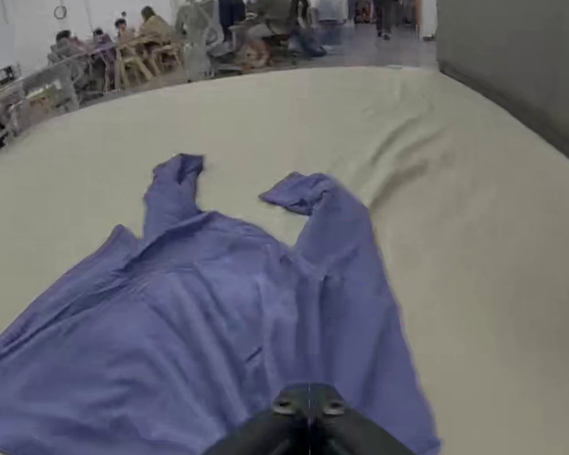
- pixel (436,71) depth from viewpoint: 1121 mm
- pixel (112,146) z-depth: 779 mm
- more remote of pixel (336,374) and pixel (243,36): Pixel (243,36)
- pixel (277,343) depth: 270 mm
- pixel (154,174) z distance from camera: 550 mm
- depth to pixel (544,19): 475 mm
- Distance (pixel (154,174), pixel (436,71)): 1147 mm
